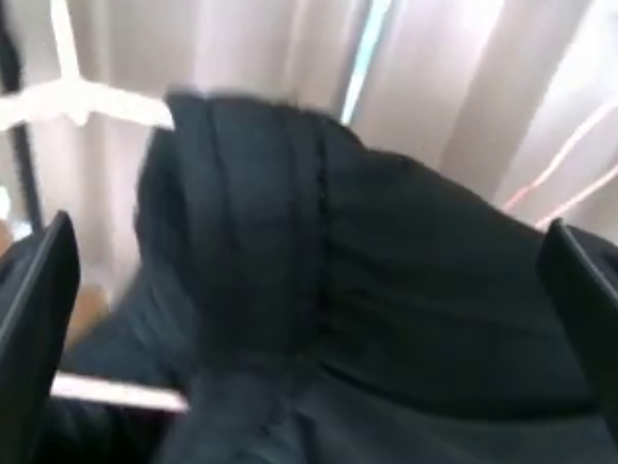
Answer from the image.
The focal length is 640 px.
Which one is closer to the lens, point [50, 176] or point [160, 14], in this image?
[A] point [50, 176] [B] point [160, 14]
[B] point [160, 14]
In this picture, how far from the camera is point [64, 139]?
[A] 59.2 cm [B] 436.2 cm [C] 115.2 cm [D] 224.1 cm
[C] 115.2 cm
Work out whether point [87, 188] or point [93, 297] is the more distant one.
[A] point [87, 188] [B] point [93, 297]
[B] point [93, 297]
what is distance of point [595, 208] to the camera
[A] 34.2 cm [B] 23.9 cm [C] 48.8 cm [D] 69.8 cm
[D] 69.8 cm
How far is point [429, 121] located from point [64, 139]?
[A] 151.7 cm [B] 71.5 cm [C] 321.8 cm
[B] 71.5 cm
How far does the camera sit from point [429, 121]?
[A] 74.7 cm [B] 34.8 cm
[A] 74.7 cm
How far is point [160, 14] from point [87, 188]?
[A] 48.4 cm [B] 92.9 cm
[A] 48.4 cm
